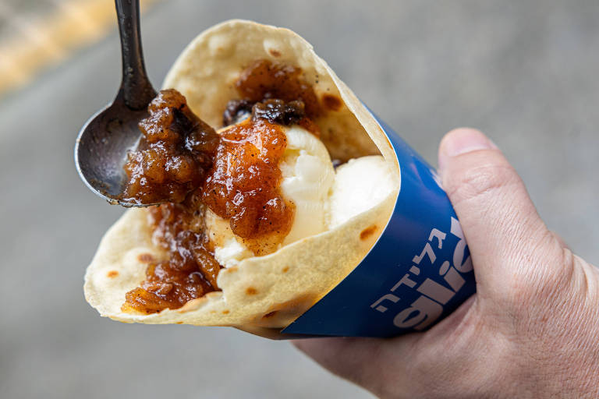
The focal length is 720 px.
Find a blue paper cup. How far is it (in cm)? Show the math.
Position in the image: (401, 265)
Opposite edges: (357, 335), (444, 192)
Span in the image = sqrt((444 - 357)^2 + (335 - 192)^2) = 167 px
Real span ≈ 6.0 cm
Distance from the camera = focal length * real span / span in the image = 720 * 6.0 / 167 = 25.9 cm
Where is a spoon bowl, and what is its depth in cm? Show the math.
Position in the image: (108, 150)
Opposite edges: (100, 195), (118, 96)
Span in the image = sqrt((118 - 100)^2 + (195 - 96)^2) = 101 px
Real span ≈ 3.9 cm
Distance from the camera = focal length * real span / span in the image = 720 * 3.9 / 101 = 27.8 cm
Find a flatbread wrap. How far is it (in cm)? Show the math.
Position in the image: (302, 184)
Opposite edges: (182, 322), (330, 69)
Span in the image = sqrt((330 - 182)^2 + (322 - 69)^2) = 293 px
Real span ≈ 10.9 cm
Distance from the camera = focal length * real span / span in the image = 720 * 10.9 / 293 = 26.8 cm
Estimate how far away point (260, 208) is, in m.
0.251
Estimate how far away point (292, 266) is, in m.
0.231
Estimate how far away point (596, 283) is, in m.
0.257
